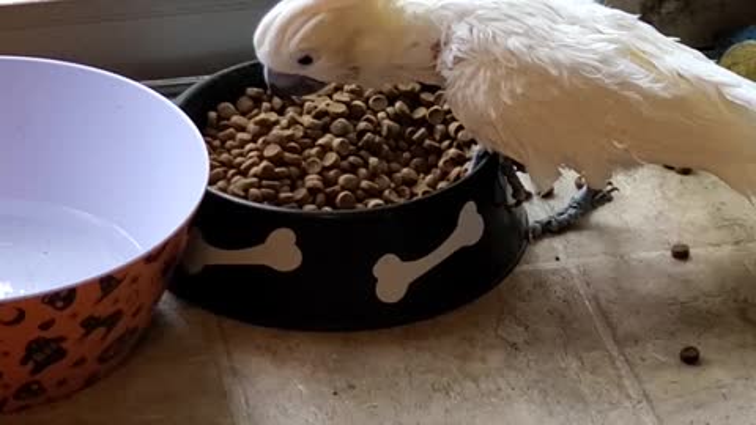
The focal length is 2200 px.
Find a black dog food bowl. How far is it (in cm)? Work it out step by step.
Position in the image: (344, 247)
Endpoints: (189, 241), (520, 257)
Size in the image = sqrt((520 - 189)^2 + (257 - 241)^2) = 331 px
Actual size: about 25.5 cm
Depth = focal length * actual size / size in the image = 2200 * 25.5 / 331 = 169.5 cm
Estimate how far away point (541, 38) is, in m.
1.662
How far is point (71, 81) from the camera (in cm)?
176.0
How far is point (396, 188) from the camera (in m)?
1.767
